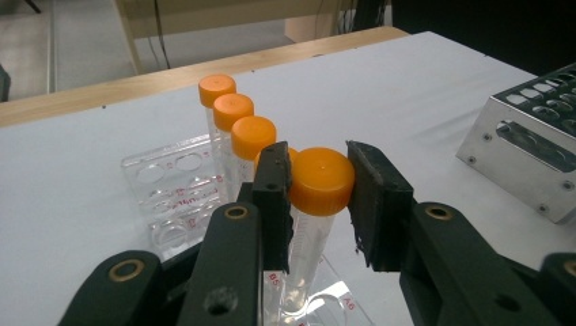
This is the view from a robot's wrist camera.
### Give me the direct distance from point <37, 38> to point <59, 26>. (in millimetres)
265 millimetres.

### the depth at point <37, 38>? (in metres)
2.148 metres.

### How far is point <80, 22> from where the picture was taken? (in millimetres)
2426 millimetres.

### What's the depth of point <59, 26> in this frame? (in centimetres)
234.1 centimetres.

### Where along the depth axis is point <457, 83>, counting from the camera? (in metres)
0.436 metres.

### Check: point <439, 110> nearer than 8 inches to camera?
No.

